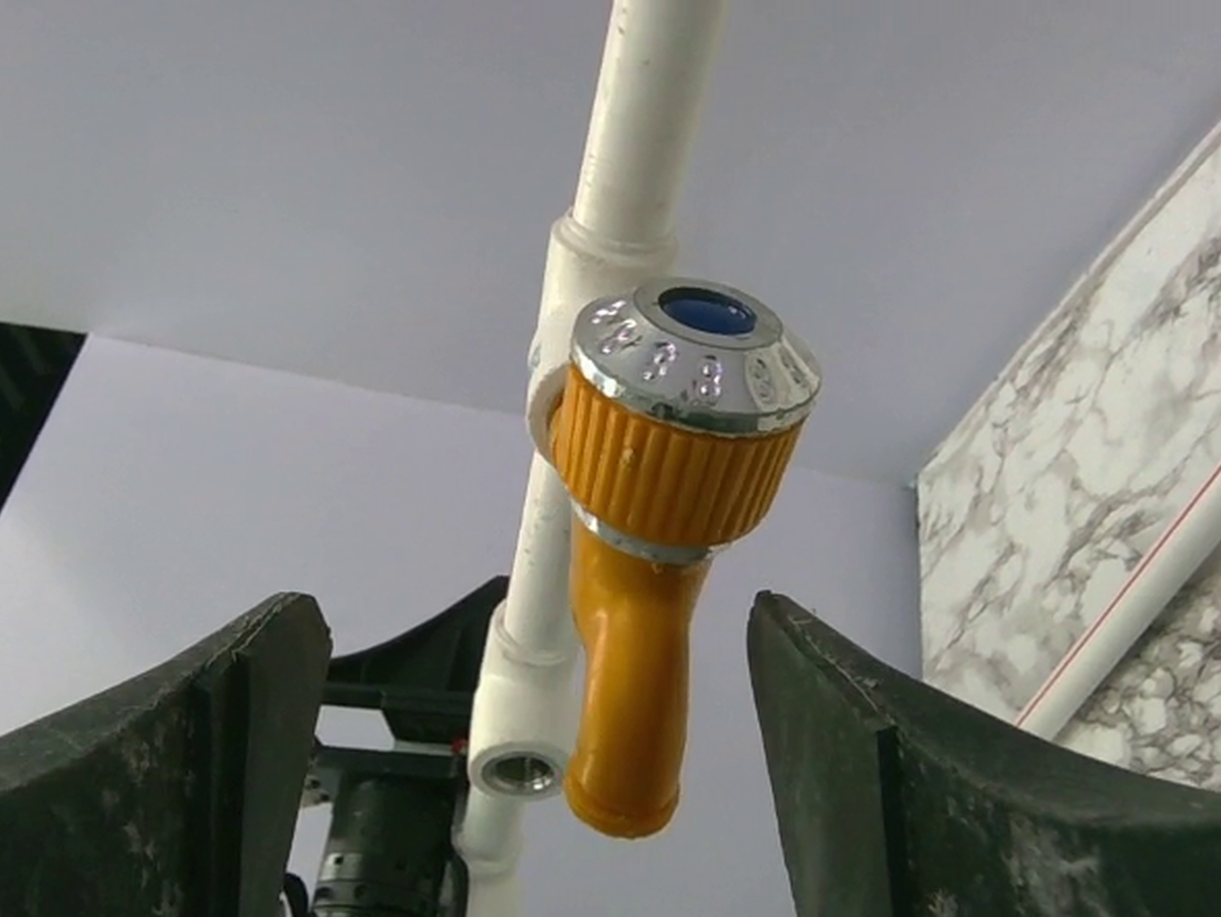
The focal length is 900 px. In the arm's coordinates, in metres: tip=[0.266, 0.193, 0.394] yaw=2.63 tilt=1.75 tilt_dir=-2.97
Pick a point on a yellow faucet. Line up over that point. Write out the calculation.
Yellow faucet: at (640, 622)
Going straight down, the gripper lands at: (627, 636)
Gap right in the image ≈ 0.003 m
Gap up in the image ≈ -0.003 m
Image right, in the arm's axes = (cos(yaw), sin(yaw)) = (cos(2.63), sin(2.63)) = (-0.872, 0.490)
Image up, in the arm's axes = (-sin(yaw), cos(yaw)) = (-0.490, -0.872)
Move = gap right × image right + gap up × image up = 0.003 × (-0.872, 0.490) + (-0.003) × (-0.490, -0.872) = (-0.001, 0.004) m
Goal = tip + move = (0.266, 0.193) + (-0.001, 0.004) = (0.265, 0.197) m
Distance to move = √((-0.001)² + 0.004²) = 0.004 m
Lined up before the move (within 0.02 m)? 0.004 < 0.02, so yes
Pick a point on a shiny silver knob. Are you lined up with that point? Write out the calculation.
Shiny silver knob: at (694, 357)
Going straight down, the gripper lands at: (627, 636)
Gap right in the image ≈ 0.044 m
Gap up in the image ≈ -0.019 m (measured in the arm's xy plane; from this camera angle, the point appears above the landing spot)
Image right, in the arm's axes = (cos(yaw), sin(yaw)) = (cos(2.63), sin(2.63)) = (-0.872, 0.490)
Image up, in the arm's axes = (-sin(yaw), cos(yaw)) = (-0.490, -0.872)
Move = gap right × image right + gap up × image up = 0.044 × (-0.872, 0.490) + (-0.019) × (-0.490, -0.872) = (-0.029, 0.038) m
Goal = tip + move = (0.266, 0.193) + (-0.029, 0.038) = (0.237, 0.231) m
Distance to move = √((-0.029)² + 0.038²) = 0.048 m
Lined up (within 0.02 m)? 0.048 ≥ 0.02, so no
